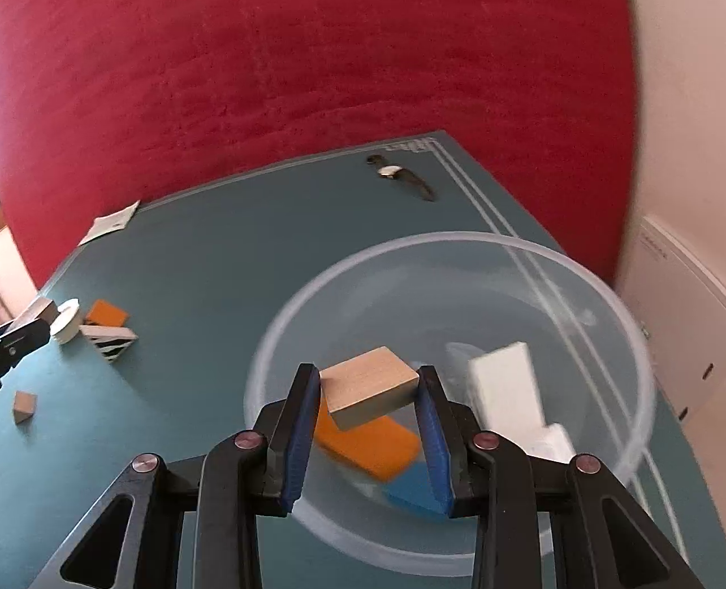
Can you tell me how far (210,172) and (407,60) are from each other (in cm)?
42.9

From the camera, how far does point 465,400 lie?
185mm

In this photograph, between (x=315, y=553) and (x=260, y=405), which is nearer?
(x=315, y=553)

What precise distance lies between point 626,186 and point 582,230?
6.85 inches

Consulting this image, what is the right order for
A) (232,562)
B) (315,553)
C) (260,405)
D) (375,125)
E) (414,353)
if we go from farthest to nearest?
(375,125), (414,353), (260,405), (315,553), (232,562)

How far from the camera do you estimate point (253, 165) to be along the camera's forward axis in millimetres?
611

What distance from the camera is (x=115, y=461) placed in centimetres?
18.5

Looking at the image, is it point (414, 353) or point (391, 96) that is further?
point (391, 96)

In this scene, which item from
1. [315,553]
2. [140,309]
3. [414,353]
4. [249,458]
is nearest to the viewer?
[249,458]

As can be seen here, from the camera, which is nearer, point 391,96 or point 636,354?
point 636,354

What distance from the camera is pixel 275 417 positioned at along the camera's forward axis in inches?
3.50

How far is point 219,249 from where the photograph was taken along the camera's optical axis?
390 mm

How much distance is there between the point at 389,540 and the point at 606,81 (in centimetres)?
83.4

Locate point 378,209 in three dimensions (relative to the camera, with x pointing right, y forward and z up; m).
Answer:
(0.018, 0.388, 0.097)

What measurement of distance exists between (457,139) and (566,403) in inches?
21.79

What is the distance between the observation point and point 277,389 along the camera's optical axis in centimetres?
18.8

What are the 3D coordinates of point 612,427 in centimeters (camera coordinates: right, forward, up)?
(13.6, 14.6, -7.5)

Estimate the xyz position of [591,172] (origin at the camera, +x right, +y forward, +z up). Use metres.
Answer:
(0.512, 0.624, 0.268)

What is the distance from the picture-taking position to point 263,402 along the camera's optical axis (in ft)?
0.566

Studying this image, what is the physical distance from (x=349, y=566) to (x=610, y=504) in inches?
5.06

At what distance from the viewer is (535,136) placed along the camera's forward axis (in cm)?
58.3

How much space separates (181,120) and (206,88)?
8.1cm

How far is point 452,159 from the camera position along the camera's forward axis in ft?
1.526
